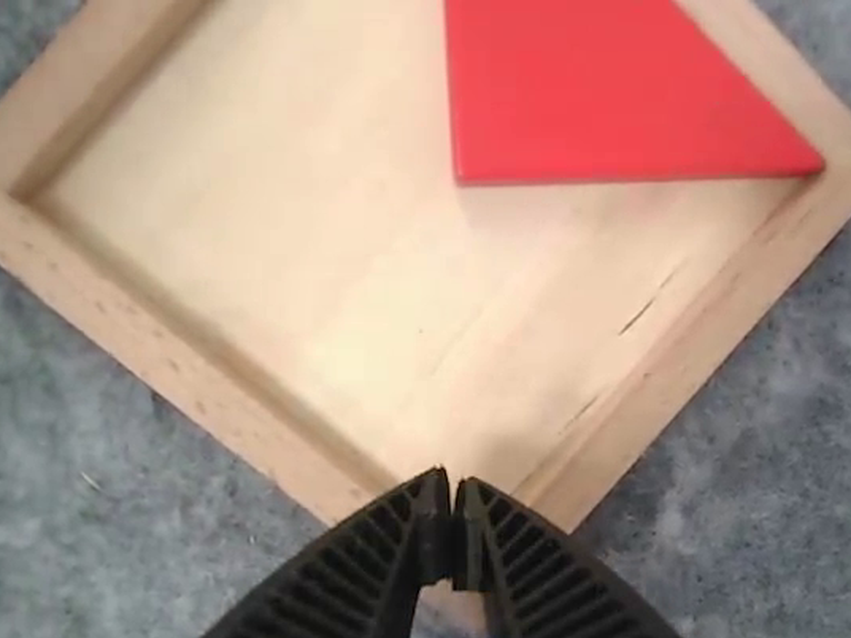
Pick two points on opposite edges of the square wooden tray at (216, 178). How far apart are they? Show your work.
True size ≈ 14.3 cm
Edge pixels: (0, 265), (807, 265)
Size in the image = 807 - 0 = 807 px
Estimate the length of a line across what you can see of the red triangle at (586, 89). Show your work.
True size ≈ 5.5 cm
Edge pixels: (449, 91), (753, 87)
Size in the image = √((753 - 449)² + (91 - 87)²) = 304 px
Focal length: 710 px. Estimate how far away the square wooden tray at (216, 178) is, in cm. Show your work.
Distance from the camera = focal length × true size / size in the image = 710 × 14.3 / 807 = 12.6 cm
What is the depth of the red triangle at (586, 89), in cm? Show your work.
Distance from the camera = focal length × true size / size in the image = 710 × 5.5 / 304 = 12.8 cm
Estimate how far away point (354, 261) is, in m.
0.134
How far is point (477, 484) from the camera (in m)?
0.122
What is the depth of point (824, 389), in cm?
14.9
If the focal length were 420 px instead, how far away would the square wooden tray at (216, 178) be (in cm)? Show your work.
Distance from the camera = focal length × true size / size in the image = 420 × 14.3 / 807 = 7.4 cm
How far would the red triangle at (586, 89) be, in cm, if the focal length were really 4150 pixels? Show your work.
Distance from the camera = focal length × true size / size in the image = 4150 × 5.5 / 304 = 75.1 cm
